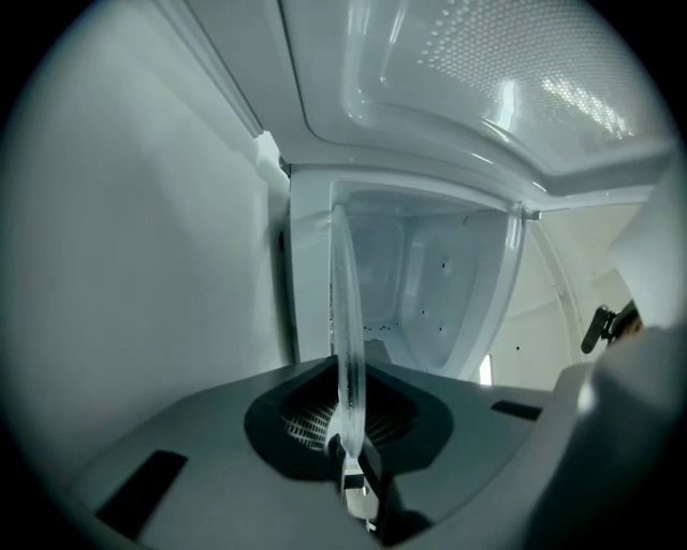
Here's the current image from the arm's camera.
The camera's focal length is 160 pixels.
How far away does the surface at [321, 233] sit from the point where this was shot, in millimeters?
Roughly 113 millimeters.
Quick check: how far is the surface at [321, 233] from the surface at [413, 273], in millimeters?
Roughly 292 millimeters.
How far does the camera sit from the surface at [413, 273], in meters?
Roughly 0.35 meters.
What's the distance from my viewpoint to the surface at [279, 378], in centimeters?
Roughly 7 centimeters.
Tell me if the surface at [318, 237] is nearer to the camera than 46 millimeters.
Nope.
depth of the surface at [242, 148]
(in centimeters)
Roughly 6 centimeters.
